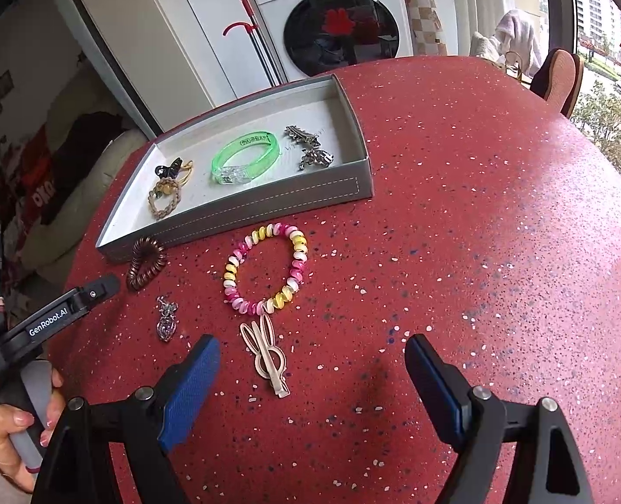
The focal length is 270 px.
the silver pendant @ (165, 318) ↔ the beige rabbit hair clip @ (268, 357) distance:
97 mm.
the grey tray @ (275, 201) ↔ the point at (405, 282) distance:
109 mm.
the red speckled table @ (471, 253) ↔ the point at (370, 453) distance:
134 mm.
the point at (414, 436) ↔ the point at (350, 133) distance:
256 mm.
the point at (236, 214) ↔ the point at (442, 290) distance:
159 mm.
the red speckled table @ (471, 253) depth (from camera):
151 mm.
